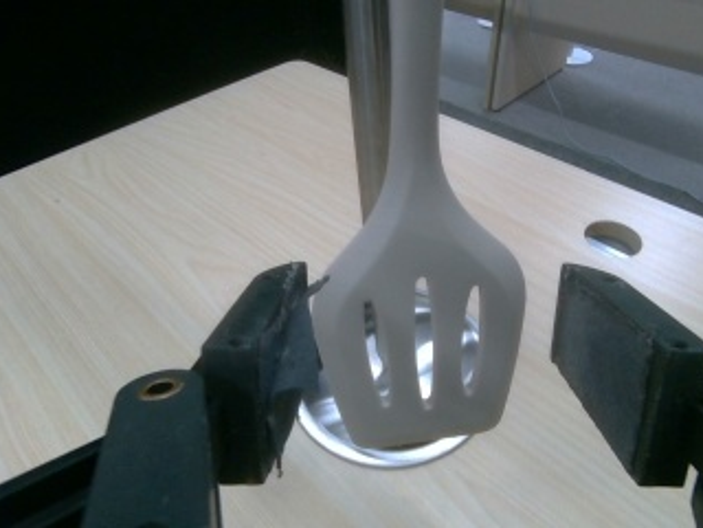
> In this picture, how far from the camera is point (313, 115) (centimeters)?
Approximately 60.7 cm.
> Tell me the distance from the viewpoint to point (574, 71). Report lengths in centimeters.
Approximately 212.1 cm.
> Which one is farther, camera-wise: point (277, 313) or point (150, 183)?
Point (150, 183).
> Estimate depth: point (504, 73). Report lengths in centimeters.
Approximately 179.8 cm.
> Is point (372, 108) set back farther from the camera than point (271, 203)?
No.
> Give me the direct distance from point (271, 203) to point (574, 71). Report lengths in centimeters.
Approximately 214.5 cm.
